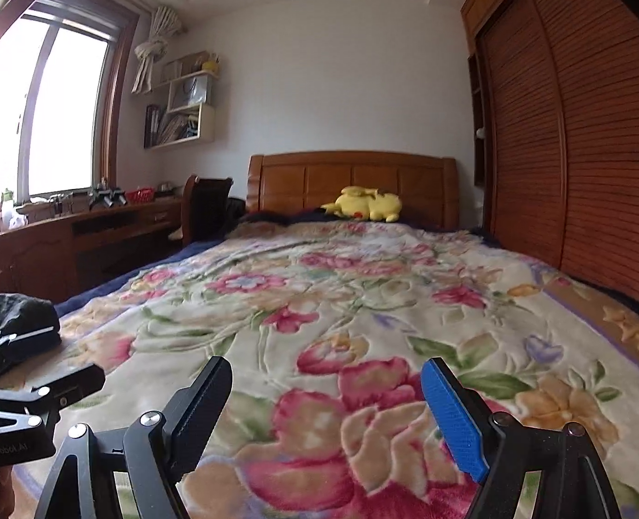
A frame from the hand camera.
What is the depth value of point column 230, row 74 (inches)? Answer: That's 72.6 inches.
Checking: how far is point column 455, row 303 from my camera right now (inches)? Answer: Around 21.8 inches.
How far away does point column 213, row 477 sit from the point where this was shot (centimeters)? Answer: 17.8 centimeters from the camera.
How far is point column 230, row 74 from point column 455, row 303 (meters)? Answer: 2.261 meters or so.
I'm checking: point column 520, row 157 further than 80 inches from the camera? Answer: no
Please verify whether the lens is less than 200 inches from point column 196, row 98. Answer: yes
